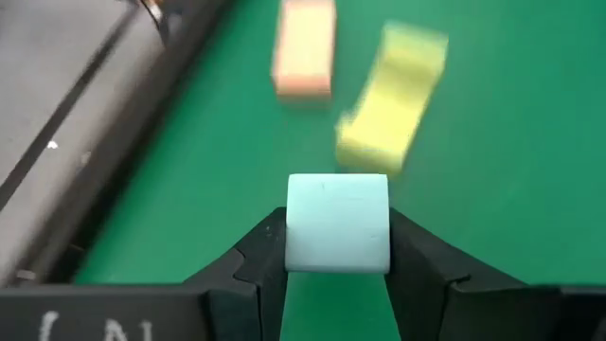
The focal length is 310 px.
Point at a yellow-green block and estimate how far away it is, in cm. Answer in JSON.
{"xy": [393, 98], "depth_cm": 14.5}
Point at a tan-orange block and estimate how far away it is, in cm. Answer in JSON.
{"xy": [303, 49], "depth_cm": 16.6}
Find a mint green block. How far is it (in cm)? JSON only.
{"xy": [338, 223], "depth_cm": 9.2}
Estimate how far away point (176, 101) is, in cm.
18.4
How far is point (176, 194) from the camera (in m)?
0.165
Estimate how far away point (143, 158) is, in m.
0.174
